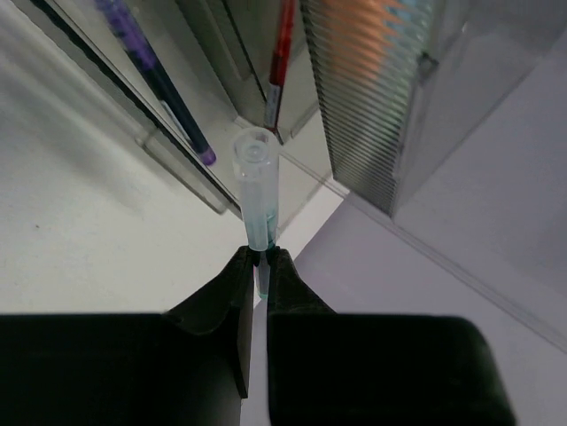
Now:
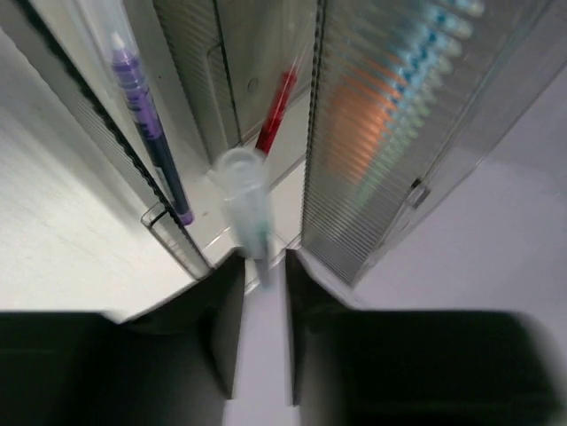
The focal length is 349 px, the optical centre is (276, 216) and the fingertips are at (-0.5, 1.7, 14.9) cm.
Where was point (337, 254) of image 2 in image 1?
[368, 177]
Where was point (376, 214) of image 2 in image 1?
[392, 113]
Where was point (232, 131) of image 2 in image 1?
[243, 63]
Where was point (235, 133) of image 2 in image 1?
[246, 64]
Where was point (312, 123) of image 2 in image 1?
[310, 30]
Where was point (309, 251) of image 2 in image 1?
[342, 183]
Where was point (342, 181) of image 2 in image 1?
[353, 85]
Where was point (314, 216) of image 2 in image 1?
[338, 136]
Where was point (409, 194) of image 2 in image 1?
[418, 72]
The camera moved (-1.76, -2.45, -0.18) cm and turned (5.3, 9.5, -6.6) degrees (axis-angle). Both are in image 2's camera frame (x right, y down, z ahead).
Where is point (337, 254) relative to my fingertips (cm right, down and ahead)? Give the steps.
In image 1: (368, 177)
Lens distortion: small
Corrected for the turn = (368, 177) rotated by (-5.3, -9.5, 6.6) degrees = (310, 217)
Disparity in y = 217 - 254 = -37 px
Pixels from centre = 217 - 216 = 1 px
Depth = (focal length × move down - pixels from centre × move ahead) / disparity = (349 × (-2.45) - 1 × (-0.18)) / (-37) = (-855.05 - (-0.18)) / (-37) = -854.87 / (-37) = 23.1 cm
Right of the camera = (x - centre x) × depth / focal length = (337 - 276) × 23.1 / 349 = 4.0 cm
Down from the camera = (y - centre y) × depth / focal length = (254 - 216) × 23.1 / 349 = 2.5 cm
Offset = (right, down, depth) - fingertips = (4.0, 2.5, 23.1) - (-0.5, 1.7, 14.9) = (4.5, 0.8, 8.2) cm
Would the fingertips close on that exact spot? no
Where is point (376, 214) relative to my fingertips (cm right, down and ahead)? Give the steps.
In image 1: (392, 113)
Lens distortion: small
Corrected for the turn = (392, 113) rotated by (-5.3, -9.5, 6.6) degrees = (337, 161)
Disparity in y = 161 - 214 = -53 px
Pixels from centre = 161 - 216 = -55 px
Depth = (focal length × move down - pixels from centre × move ahead) / disparity = (349 × (-2.45) - (-55) × (-0.18)) / (-53) = (-855.05 - 9.9) / (-53) = -864.95 / (-53) = 16.3 cm
Right of the camera = (x - centre x) × depth / focal length = (376 - 276) × 16.3 / 349 = 4.7 cm
Down from the camera = (y - centre y) × depth / focal length = (214 - 216) × 16.3 / 349 = -0.1 cm
Offset = (right, down, depth) - fingertips = (4.7, -0.1, 16.3) - (-0.5, 1.7, 14.9) = (5.2, -1.8, 1.4) cm
Would the fingertips close on that exact spot? no
